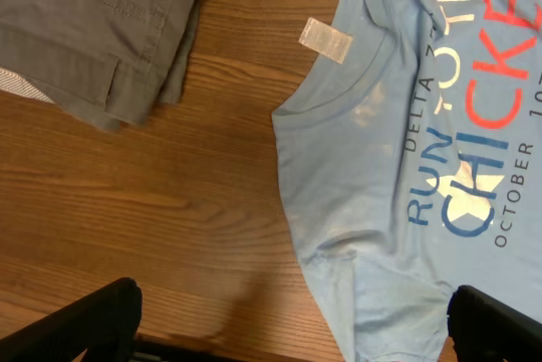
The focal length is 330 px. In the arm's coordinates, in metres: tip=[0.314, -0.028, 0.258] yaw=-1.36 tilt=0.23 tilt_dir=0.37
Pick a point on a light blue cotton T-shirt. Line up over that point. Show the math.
Light blue cotton T-shirt: at (447, 136)
Where the gripper would land: (306, 158)
Gap right in the picture ≈ 0.147 m
Gap up in the picture ≈ 0.026 m
Picture right, in the arm's axes = (cos(yaw), sin(yaw)) = (cos(-1.36), sin(-1.36)) = (0.209, -0.978)
Picture up, in the arm's axes = (-sin(yaw), cos(yaw)) = (0.978, 0.209)
Move = gap right × picture right + gap up × picture up = 0.147 × (0.209, -0.978) + 0.026 × (0.978, 0.209) = (0.056, -0.138) m
Target = tip + move = (0.314, -0.028) + (0.056, -0.138) = (0.370, -0.166) m
Distance to move = √(0.056² + (-0.138)²) = 0.149 m
Already lined up (within 0.02 m)? 0.149 ≥ 0.02, so no
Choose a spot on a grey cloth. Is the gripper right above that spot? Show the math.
Grey cloth: at (98, 51)
Where the gripper would land: (306, 158)
Gap right in the picture ≈ -0.174 m
Gap up in the picture ≈ 0.099 m
Picture right, in the arm's axes = (cos(yaw), sin(yaw)) = (cos(-1.36), sin(-1.36)) = (0.209, -0.978)
Picture up, in the arm's axes = (-sin(yaw), cos(yaw)) = (0.978, 0.209)
Move = gap right × picture right + gap up × picture up = -0.174 × (0.209, -0.978) + 0.099 × (0.978, 0.209) = (0.060, 0.191) m
Target = tip + move = (0.314, -0.028) + (0.060, 0.191) = (0.374, 0.163) m
Distance to move = √(0.060² + 0.191²) = 0.200 m
Lined up (within 0.02 m)? 0.200 ≥ 0.02, so no
